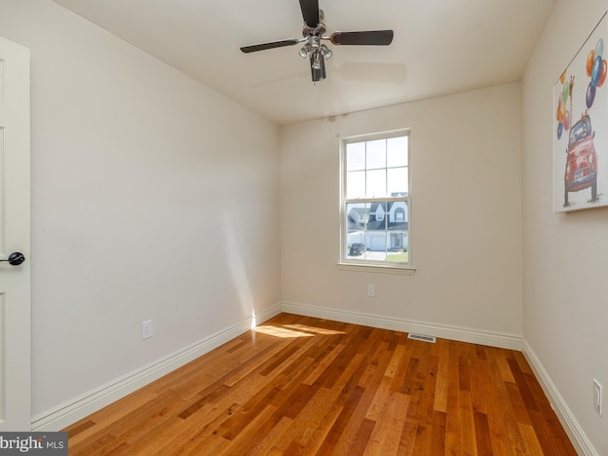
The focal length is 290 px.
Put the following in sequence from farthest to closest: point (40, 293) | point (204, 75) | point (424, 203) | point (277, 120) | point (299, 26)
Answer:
point (277, 120)
point (424, 203)
point (204, 75)
point (299, 26)
point (40, 293)

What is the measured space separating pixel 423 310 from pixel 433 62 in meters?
2.38

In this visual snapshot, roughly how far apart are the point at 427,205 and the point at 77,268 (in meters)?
3.06

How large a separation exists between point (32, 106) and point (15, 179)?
1.50ft

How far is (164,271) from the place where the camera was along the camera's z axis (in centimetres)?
235

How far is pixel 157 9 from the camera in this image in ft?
5.88

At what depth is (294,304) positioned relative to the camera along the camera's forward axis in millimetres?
3815

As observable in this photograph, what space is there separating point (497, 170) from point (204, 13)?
2790 millimetres

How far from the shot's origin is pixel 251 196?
3342 mm

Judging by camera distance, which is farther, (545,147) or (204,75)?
(204,75)

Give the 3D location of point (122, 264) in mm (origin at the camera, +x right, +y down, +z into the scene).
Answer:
(-1302, 262, 2052)

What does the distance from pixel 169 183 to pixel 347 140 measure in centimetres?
215

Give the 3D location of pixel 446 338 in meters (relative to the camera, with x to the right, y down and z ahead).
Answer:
(1.48, 1.15, 2.94)

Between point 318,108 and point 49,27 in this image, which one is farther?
point 318,108

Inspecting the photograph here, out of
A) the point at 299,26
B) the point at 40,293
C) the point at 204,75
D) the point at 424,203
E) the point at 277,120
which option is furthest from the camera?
the point at 277,120

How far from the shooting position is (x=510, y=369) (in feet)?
7.61

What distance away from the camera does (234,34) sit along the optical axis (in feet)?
6.64

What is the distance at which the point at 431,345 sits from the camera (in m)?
2.80

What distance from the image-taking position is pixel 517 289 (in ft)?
8.80

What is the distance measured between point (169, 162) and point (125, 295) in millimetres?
1097

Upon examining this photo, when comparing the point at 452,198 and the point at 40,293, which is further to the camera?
the point at 452,198

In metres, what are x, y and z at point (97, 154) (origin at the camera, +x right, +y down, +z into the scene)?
(-1.37, -0.49, 1.91)

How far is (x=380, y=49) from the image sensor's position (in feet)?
7.15
